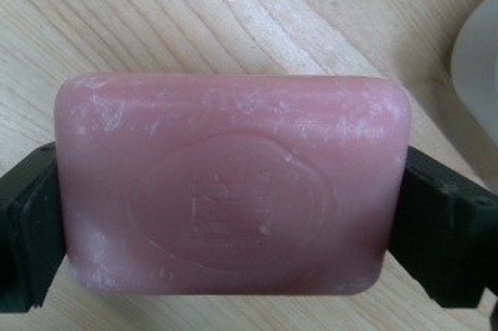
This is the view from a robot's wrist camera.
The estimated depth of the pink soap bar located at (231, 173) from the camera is 6.6 centimetres.
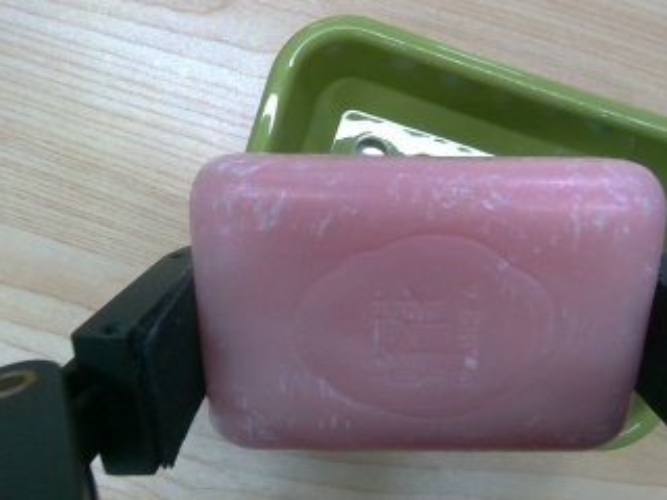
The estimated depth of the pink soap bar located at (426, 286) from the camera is 6.8 centimetres.
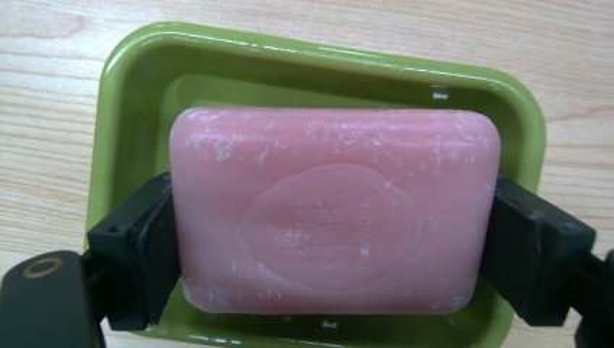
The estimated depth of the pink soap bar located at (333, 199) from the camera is 6.8 centimetres.
